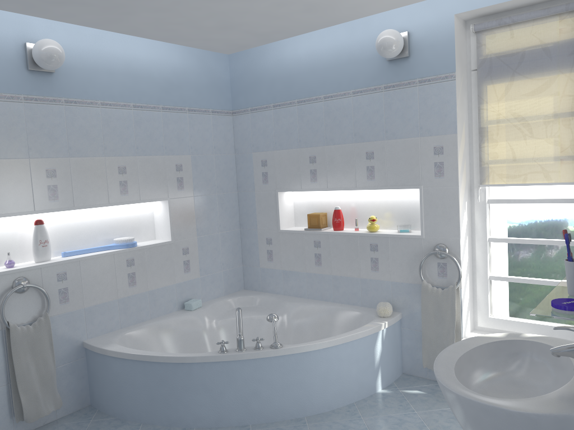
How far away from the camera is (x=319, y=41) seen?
3.71m

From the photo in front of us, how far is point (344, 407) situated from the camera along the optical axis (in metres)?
3.11

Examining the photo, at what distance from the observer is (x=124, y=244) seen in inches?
141

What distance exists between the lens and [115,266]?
3.49 meters

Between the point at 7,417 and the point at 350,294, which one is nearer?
the point at 7,417

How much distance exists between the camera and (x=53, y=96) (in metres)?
3.14

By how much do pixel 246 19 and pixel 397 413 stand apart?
2.52 meters

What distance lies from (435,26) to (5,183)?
2.80m

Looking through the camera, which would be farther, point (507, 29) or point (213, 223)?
point (213, 223)

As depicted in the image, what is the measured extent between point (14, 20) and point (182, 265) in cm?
201

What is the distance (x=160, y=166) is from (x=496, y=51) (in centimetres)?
246

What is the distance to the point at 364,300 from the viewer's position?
3711 millimetres

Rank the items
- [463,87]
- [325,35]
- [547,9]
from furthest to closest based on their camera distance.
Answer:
[325,35] → [463,87] → [547,9]

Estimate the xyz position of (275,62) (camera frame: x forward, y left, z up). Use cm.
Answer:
(400, 9, 123)

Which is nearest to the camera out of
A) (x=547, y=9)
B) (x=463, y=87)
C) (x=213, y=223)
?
(x=547, y=9)

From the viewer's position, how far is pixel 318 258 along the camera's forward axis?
3.94 metres

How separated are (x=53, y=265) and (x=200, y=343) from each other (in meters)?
1.22

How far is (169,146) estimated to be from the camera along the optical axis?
3837 mm

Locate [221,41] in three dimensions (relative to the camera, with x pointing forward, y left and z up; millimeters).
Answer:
(3372, 443, 1181)

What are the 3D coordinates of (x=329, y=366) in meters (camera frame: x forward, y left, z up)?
(3.06, -0.26, -0.93)

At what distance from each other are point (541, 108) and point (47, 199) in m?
3.08

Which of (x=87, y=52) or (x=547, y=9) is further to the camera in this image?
(x=87, y=52)

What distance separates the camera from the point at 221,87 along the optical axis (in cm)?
425
